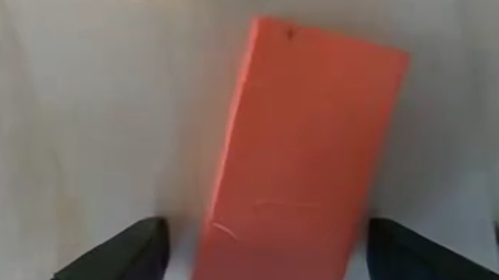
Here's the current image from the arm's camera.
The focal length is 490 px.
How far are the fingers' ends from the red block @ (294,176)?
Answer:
2.5 cm
